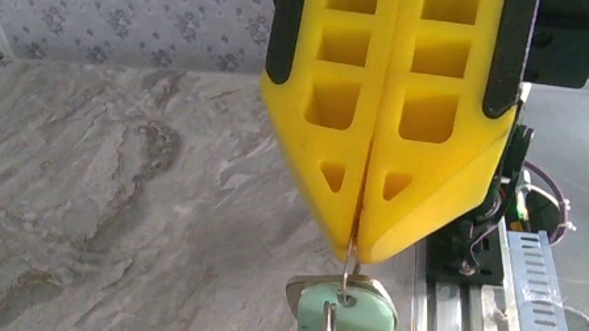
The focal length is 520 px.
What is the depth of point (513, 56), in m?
0.097
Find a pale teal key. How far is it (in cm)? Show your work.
Location: (349, 329)
Opposite edges: (295, 317), (397, 317)
Apparent size = 397 - 295 = 102 px
Real size ~ 2.2 cm
Depth = focal length * real size / apparent size = 520 * 2.2 / 102 = 11.2 cm
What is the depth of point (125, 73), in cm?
76.6
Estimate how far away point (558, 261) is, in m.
0.488
